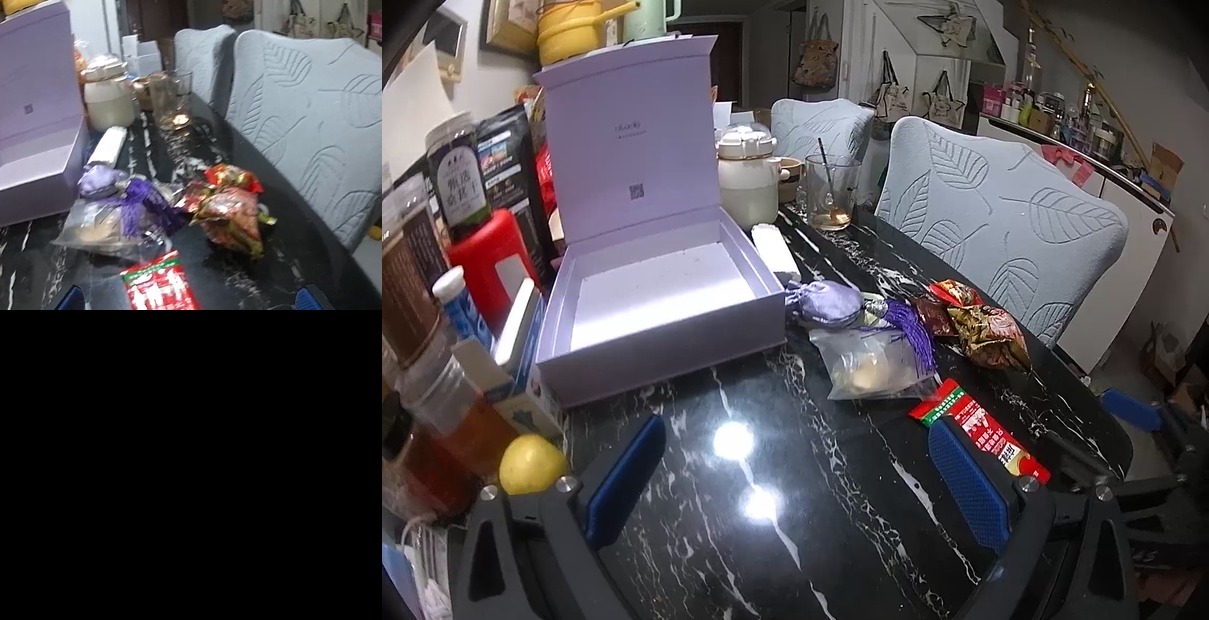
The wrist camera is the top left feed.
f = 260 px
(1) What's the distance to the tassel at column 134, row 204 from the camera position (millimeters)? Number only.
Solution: 239
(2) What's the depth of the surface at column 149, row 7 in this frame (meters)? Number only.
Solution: 3.400
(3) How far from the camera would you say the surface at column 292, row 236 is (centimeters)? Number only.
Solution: 24.8
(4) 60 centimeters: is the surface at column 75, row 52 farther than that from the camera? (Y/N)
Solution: N
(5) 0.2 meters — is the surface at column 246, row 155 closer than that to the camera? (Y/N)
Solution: N
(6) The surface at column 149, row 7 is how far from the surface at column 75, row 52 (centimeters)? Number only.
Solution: 363.7
